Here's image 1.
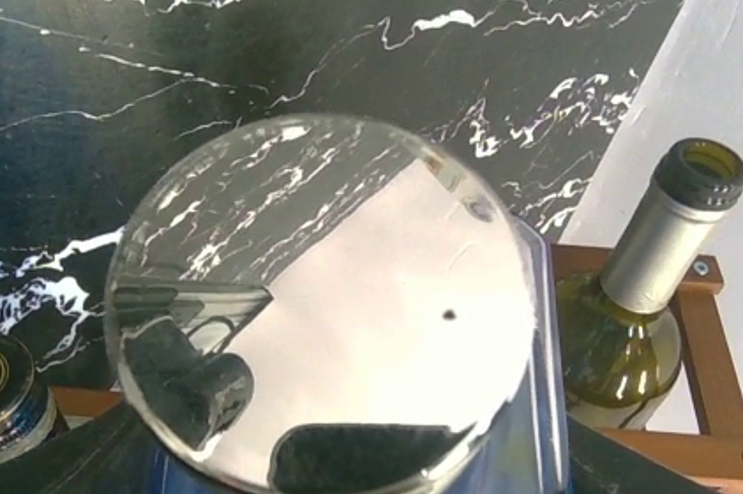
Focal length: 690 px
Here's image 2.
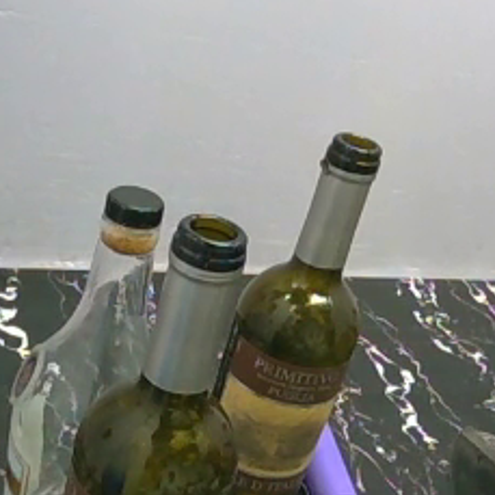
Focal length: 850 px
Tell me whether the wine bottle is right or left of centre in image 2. left
